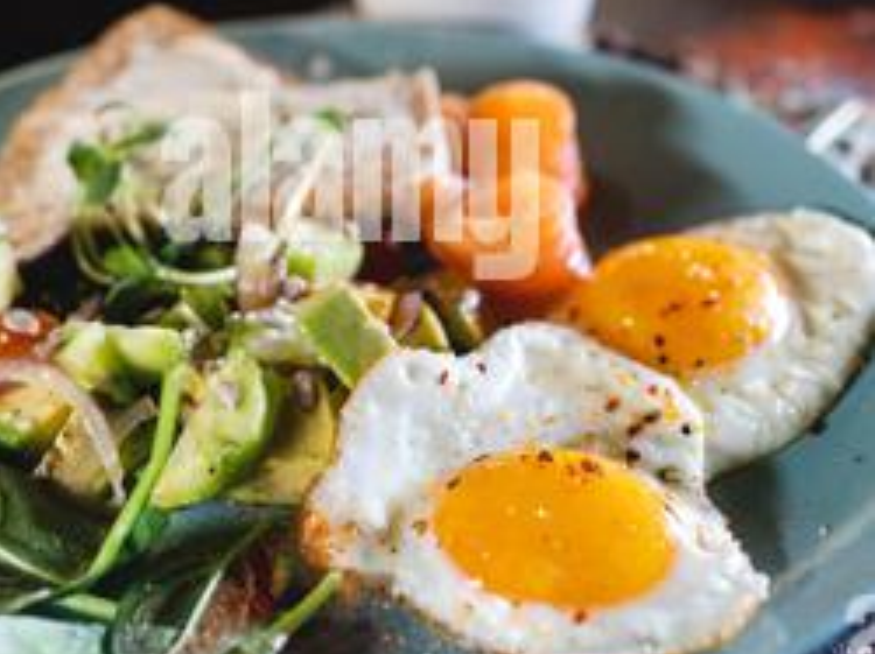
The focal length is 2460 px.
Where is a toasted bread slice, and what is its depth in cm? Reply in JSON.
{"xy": [183, 85], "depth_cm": 68.4}
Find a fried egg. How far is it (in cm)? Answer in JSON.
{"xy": [533, 505], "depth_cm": 51.8}
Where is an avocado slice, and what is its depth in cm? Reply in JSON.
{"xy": [222, 431], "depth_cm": 53.8}
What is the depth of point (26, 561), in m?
0.52
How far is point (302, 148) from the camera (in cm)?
64.3
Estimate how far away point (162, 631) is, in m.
0.50
